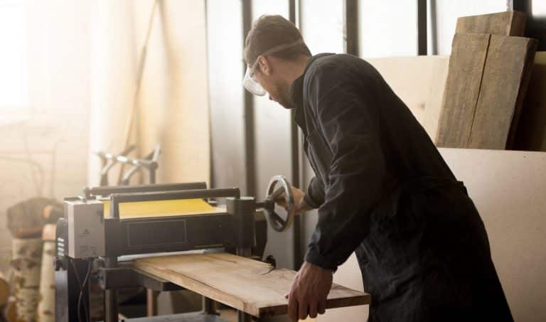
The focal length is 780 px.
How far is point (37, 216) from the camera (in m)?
5.391
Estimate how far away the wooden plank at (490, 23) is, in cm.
261.5
